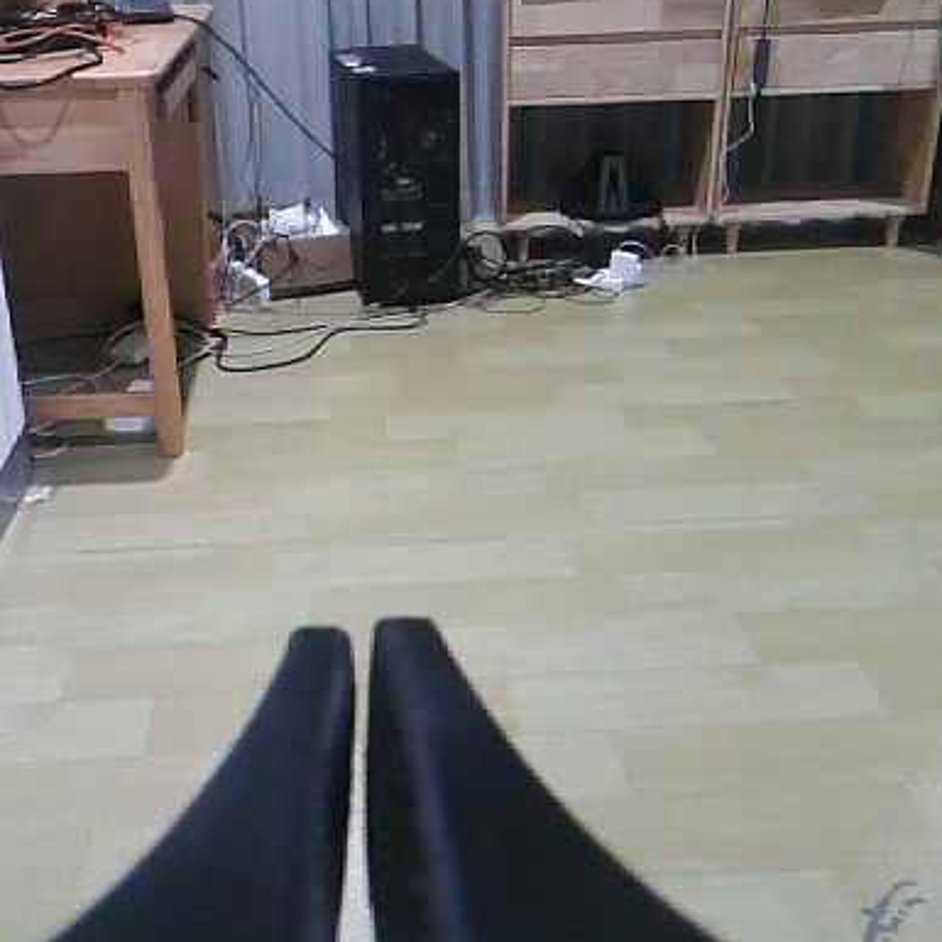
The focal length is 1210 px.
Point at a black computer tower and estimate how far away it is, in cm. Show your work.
Position in the image: (397, 94)
Edge pixels: (394, 46), (402, 303)
Size in the image = sqrt((402 - 394)**2 + (303 - 46)**2) = 257 px
Physical size ~ 65.7 cm
Distance from the camera = focal length * physical size / size in the image = 1210 * 65.7 / 257 = 309.3 cm
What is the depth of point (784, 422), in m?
2.38
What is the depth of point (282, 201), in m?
3.66
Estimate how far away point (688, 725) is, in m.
1.55
